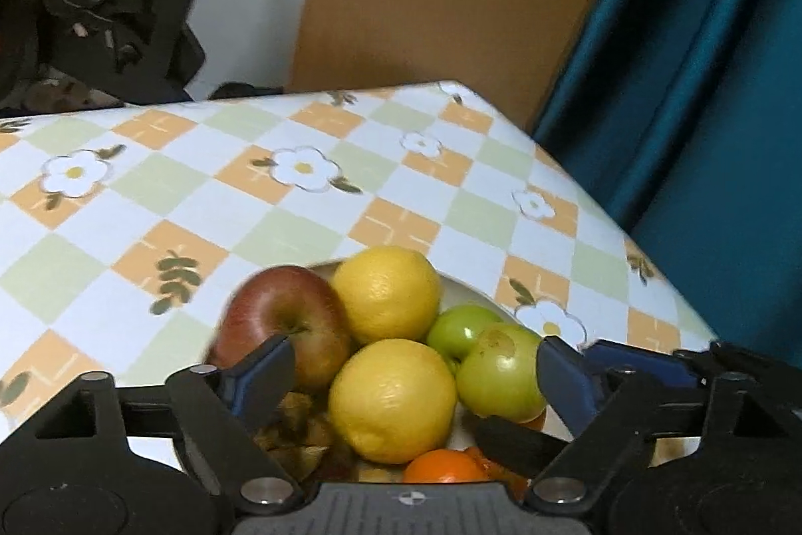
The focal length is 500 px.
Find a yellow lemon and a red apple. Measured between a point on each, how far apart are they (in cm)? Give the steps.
Yellow lemon: at (391, 402), depth ≈ 19.6 cm
Red apple: at (284, 300), depth ≈ 21.0 cm
Offset in the image plane ≈ 6.2 cm
Depth offset = 21.0 - 19.6 = 1.4 cm
Straight-line distance = sqrt(offset in the image plane^2 + depth offset^2) = sqrt(6.2^2 + 1.4^2) = 6.4 cm
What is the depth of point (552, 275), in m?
0.38
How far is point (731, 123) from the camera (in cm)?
39.3
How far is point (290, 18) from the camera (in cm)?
110.3
